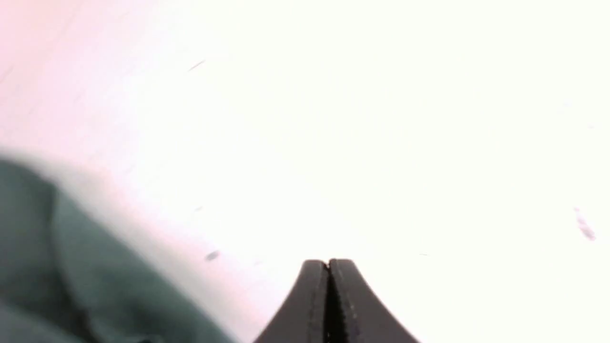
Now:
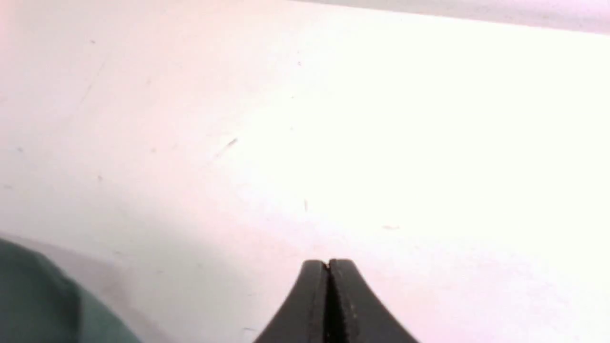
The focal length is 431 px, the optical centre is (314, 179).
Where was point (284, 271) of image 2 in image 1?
[231, 161]
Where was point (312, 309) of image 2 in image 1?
on the gripper
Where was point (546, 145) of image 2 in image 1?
[451, 61]
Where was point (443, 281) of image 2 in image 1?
[359, 163]
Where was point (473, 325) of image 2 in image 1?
[379, 191]
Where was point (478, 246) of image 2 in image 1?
[389, 137]
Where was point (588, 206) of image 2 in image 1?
[478, 105]
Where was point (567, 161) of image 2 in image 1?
[466, 72]
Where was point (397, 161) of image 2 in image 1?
[329, 76]
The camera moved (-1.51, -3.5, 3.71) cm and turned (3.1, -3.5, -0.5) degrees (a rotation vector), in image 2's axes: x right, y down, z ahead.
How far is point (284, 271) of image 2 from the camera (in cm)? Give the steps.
In image 1: (231, 161)
Lens distortion: small
Corrected for the turn = (231, 161) rotated by (-3.1, 3.5, 0.5) degrees = (258, 184)
Disparity in y = 184 - 271 = -87 px
Pixels from centre = 184 - 179 = 5 px
Depth = (focal length · move down - pixels from centre · move ahead) / disparity = (431 · (-3.5) - 5 · 3.71) / (-87) = (-1508.5 - 18.55) / (-87) = -1527.05 / (-87) = 17.6 cm
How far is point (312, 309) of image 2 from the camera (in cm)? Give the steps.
In image 1: it moves with the camera, so can't triangulate
Depth ≈ 8.7 cm
